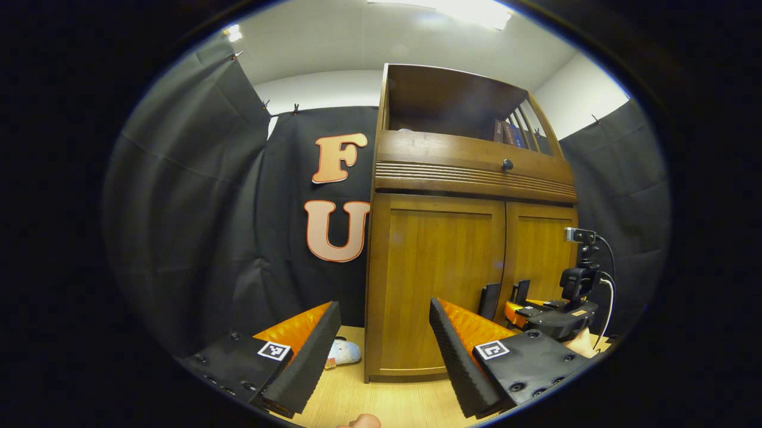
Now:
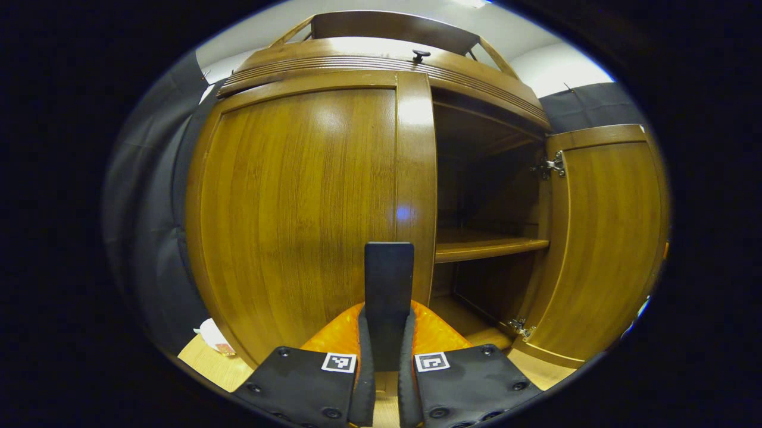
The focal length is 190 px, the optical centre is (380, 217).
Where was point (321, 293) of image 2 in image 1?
hidden
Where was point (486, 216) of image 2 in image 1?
hidden
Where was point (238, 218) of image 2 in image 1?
[418, 280]
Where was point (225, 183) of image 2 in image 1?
[408, 261]
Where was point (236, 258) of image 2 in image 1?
[411, 300]
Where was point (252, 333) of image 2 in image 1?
[400, 343]
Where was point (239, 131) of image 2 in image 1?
[413, 228]
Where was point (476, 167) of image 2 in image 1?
hidden
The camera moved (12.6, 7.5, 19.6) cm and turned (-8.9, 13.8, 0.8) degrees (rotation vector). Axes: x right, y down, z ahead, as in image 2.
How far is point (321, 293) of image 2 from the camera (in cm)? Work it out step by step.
Same point in image 1: hidden, so can't triangulate
Estimated depth ≈ 15.9 cm
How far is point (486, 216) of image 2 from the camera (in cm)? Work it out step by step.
Same point in image 1: hidden, so can't triangulate
Estimated depth ≈ 42.2 cm
